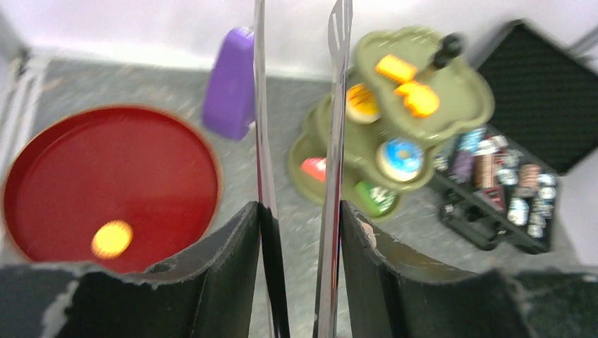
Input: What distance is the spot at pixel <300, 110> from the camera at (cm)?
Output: 65.3 cm
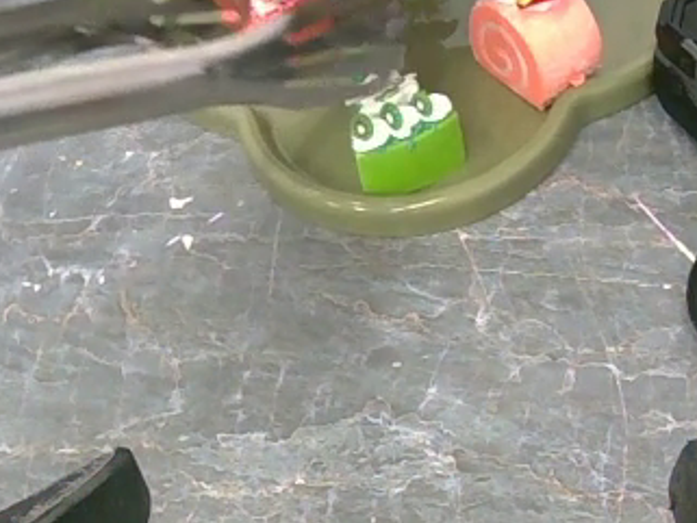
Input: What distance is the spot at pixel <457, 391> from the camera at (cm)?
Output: 36.5 cm
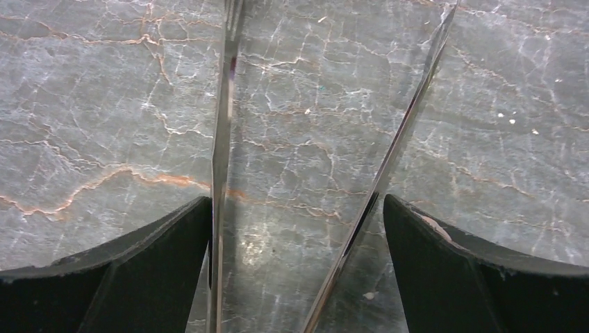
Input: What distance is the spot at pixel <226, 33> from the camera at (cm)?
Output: 20.2 cm
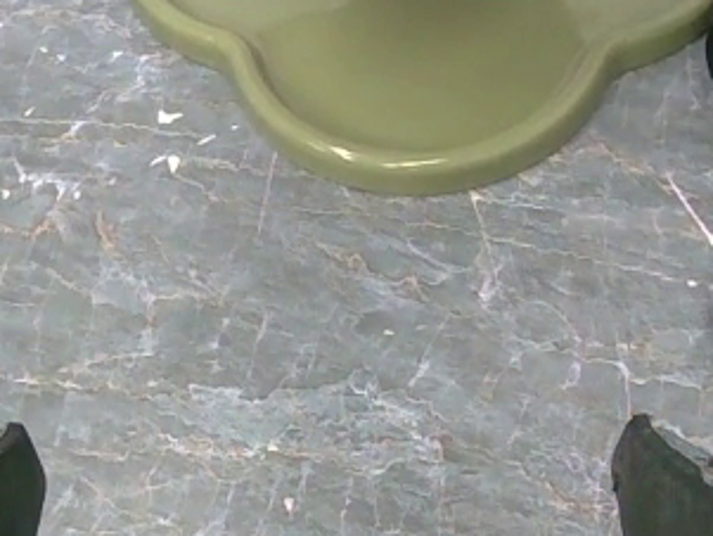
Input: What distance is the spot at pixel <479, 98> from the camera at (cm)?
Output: 42.7 cm
